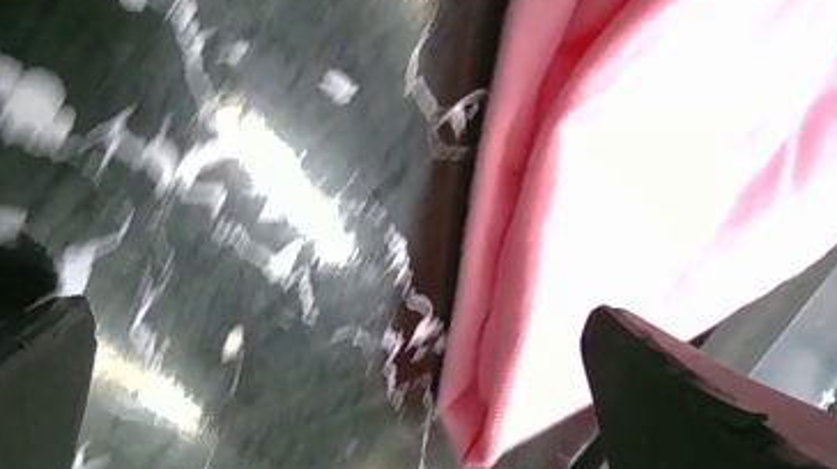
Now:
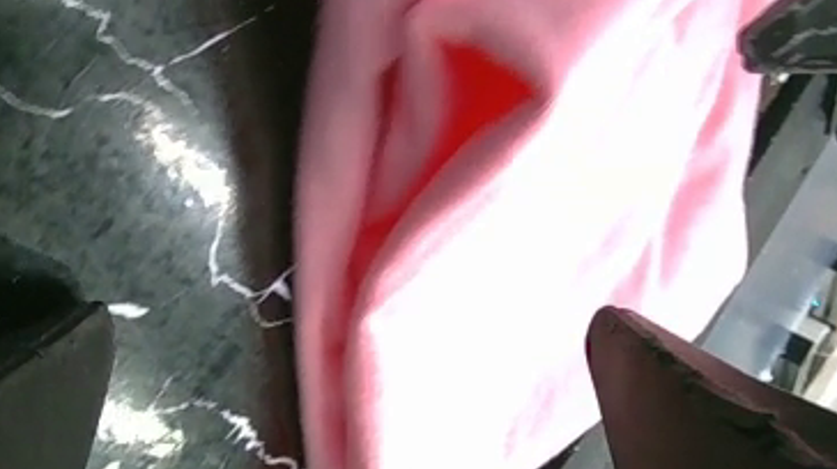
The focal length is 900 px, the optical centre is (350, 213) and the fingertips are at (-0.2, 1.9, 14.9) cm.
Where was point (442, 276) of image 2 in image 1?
[633, 93]
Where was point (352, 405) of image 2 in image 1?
[522, 223]
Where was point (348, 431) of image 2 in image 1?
[506, 257]
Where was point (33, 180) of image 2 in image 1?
out of view
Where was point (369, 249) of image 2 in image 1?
[567, 62]
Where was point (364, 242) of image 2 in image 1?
[563, 55]
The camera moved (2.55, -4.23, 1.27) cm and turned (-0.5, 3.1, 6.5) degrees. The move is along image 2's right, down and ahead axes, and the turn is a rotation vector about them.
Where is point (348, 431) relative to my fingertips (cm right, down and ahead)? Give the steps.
In image 1: (506, 257)
Lens distortion: small
With the camera's turn undone = (506, 257) rotated by (0.5, -3.1, -6.5) degrees = (460, 234)
Parallax in y = 234 - 431 = -197 px
Pixels from centre = 234 - 213 = 21 px
Depth = (focal length * move down - pixels from centre * move ahead) / parallax = (900 * (-4.23) - 21 * 1.27) / (-197) = (-3807 - 26.67) / (-197) = -3833.67 / (-197) = 19.5 cm
Right of the camera = (x - centre x) * depth / focal length = (348 - 350) * 19.5 / 900 = 0.0 cm
Down from the camera = (y - centre y) * depth / focal length = (431 - 213) * 19.5 / 900 = 4.7 cm
Offset = (right, down, depth) - fingertips = (0.0, 4.7, 19.5) - (-0.2, 1.9, 14.9) = (0.2, 2.8, 4.6) cm
Between the fingers? no
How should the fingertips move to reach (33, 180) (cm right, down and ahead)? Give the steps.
In image 1: out of view, so can't triangulate
Estimated depth: about 13.0 cm
Right of the camera = (x - centre x) * depth / focal length = (33 - 350) * 13.0 / 900 = -4.6 cm
Down from the camera = (y - centre y) * depth / focal length = (180 - 213) * 13.0 / 900 = -0.5 cm
Offset = (right, down, depth) - fingertips = (-4.6, -0.5, 13.0) - (-0.2, 1.9, 14.9) = (-4.4, -2.4, -1.9) cm
Between the fingers? no
